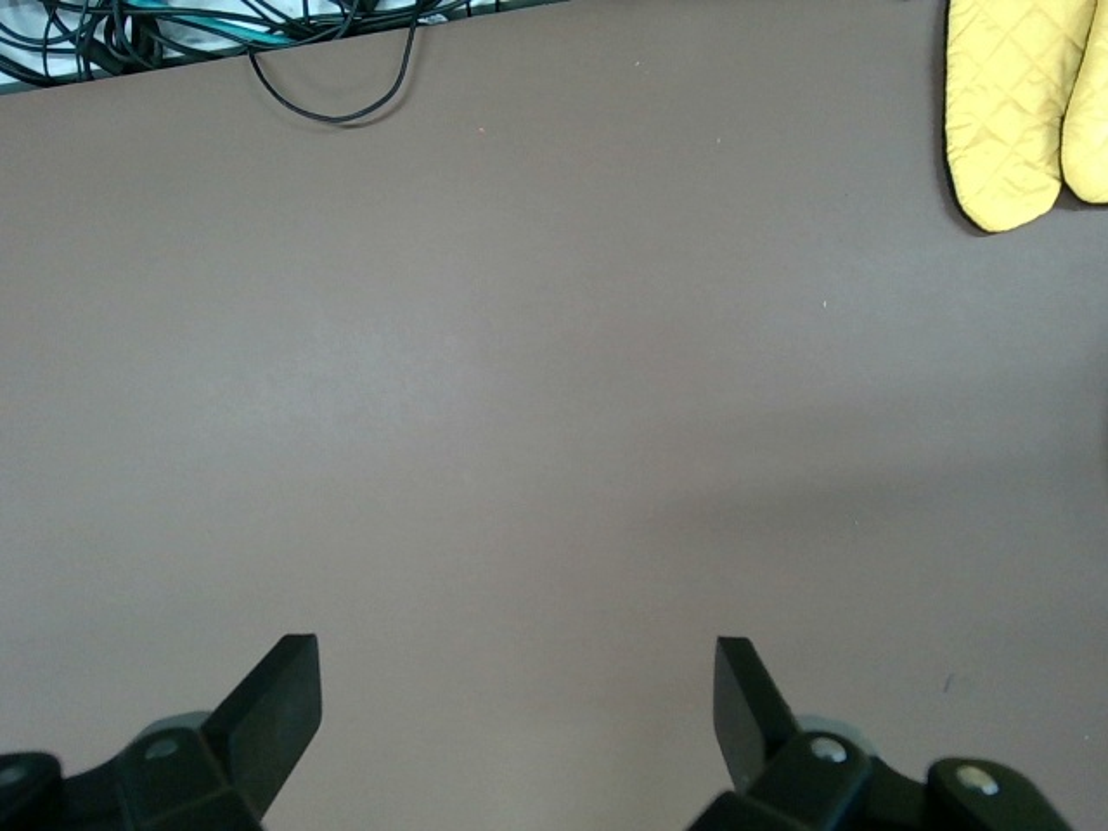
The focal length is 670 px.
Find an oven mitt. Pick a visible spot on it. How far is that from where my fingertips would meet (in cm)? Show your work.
Where the fingertips would meet: pixel (517, 676), depth ≈ 16.4 cm
Oven mitt: pixel (1013, 51), depth ≈ 59.4 cm
Forward = object depth − fingertip depth = 59.4 − 16.4 = 43.0 cm
Right of the fingertips ≈ 41.5 cm
Down from the fingertips ≈ -39.4 cm
Straight-line distance = √(forward² + right² + down²) = √(43.0² + 41.5² + (-39.4)²) = 71.6 cm
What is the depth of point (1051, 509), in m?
0.623
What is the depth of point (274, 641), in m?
0.646
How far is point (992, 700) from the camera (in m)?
0.633
